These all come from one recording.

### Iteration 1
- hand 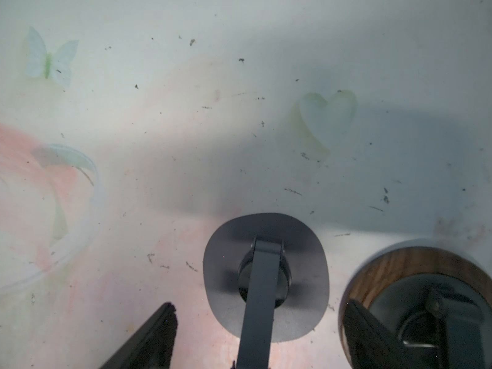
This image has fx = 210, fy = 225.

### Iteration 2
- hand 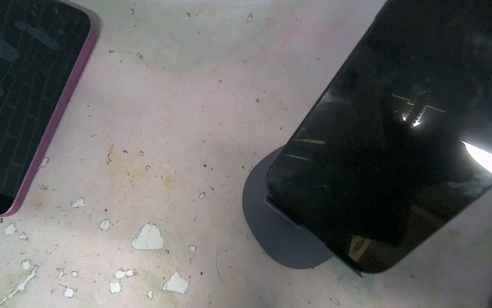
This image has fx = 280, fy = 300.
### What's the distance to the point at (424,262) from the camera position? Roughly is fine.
Roughly 21 cm

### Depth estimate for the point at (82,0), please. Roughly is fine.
Roughly 22 cm

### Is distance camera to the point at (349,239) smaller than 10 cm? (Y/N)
N

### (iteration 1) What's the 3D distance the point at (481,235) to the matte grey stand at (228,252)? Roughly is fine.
Roughly 15 cm

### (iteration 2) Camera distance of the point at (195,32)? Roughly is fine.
Roughly 23 cm

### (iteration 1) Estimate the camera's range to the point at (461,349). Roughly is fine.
Roughly 9 cm

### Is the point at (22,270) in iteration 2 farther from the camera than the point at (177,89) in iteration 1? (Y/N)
Y

